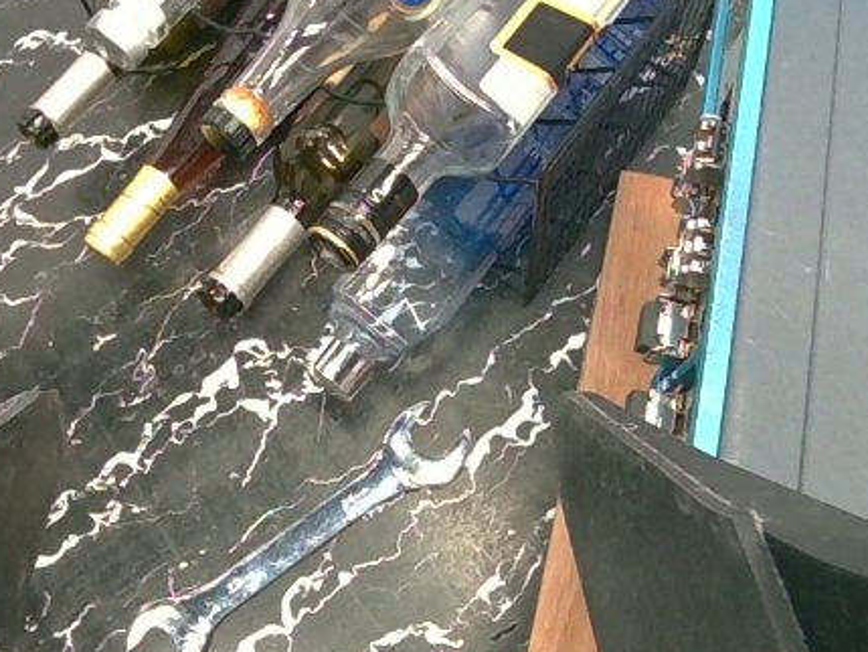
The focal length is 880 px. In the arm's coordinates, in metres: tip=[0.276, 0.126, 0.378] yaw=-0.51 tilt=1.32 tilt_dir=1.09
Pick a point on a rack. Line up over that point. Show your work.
Rack: pixel (601, 175)
Spot straight below the gripper: (392, 617)
Error right in the picture ≈ 0.141 m
Error up in the picture ≈ 0.245 m
Picture right, in the arm's axes = (cos(yaw), sin(yaw)) = (cos(-0.51), sin(-0.51)) = (0.873, -0.488)
Picture up, in the arm's axes = (-sin(yaw), cos(yaw)) = (0.488, 0.873)
Move = error right × picture right + error up × picture up = 0.141 × (0.873, -0.488) + 0.245 × (0.488, 0.873) = (0.243, 0.145) m
Target = tip + move = (0.276, 0.126) + (0.243, 0.145) = (0.519, 0.271) m
Distance to move = √(0.243² + 0.145²) = 0.283 m
Lined up before moving (within 0.02 m)? 0.283 ≥ 0.02, so no
